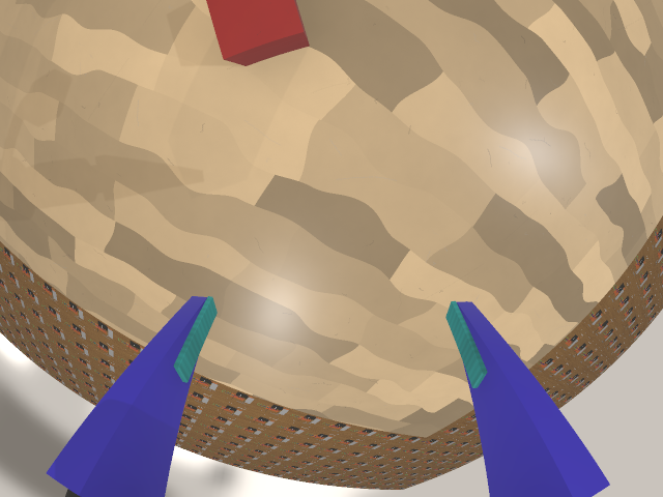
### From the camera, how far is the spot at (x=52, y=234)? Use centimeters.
Somewhere near 25.1 cm.

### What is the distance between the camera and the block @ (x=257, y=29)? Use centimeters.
The depth is 13.0 cm.

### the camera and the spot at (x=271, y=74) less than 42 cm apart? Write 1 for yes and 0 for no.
1

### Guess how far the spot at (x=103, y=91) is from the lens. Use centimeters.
About 17.8 cm.

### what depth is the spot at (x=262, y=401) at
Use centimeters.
I'd say 206.6 cm.

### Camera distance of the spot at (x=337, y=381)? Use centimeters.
Looks like 37.1 cm.

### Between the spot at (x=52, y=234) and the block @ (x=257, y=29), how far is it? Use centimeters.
About 36.4 cm.

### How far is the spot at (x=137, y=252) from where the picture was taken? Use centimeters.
Maybe 26.5 cm.

